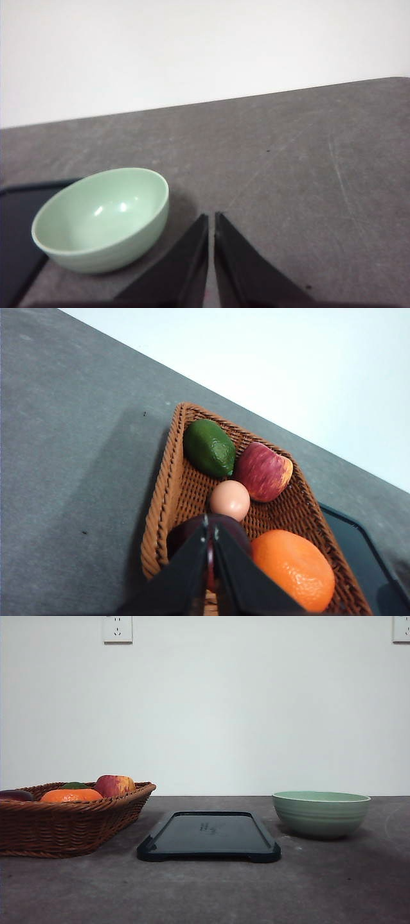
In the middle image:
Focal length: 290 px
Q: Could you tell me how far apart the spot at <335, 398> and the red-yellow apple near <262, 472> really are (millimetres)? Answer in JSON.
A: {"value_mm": 498}
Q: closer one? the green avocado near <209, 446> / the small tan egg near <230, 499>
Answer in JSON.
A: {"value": "small tan egg"}
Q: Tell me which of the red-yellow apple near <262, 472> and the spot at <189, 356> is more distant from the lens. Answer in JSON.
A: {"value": "spot at <189, 356>"}
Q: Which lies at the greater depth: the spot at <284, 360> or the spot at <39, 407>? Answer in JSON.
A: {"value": "spot at <284, 360>"}
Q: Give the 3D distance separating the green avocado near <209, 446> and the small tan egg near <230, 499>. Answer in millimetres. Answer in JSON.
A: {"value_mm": 83}
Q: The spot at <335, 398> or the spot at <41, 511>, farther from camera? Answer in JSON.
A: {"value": "spot at <335, 398>"}
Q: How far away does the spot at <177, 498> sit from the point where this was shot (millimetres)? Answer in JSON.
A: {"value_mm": 310}
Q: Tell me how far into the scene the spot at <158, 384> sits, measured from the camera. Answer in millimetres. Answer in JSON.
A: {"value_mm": 579}
